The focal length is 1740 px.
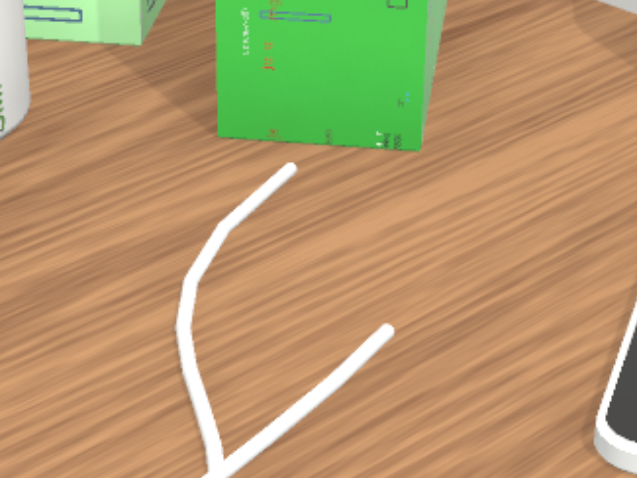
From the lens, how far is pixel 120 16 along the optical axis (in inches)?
22.66

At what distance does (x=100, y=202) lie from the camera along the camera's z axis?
0.49m

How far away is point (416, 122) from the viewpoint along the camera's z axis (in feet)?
1.68

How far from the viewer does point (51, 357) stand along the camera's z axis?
41.9 cm
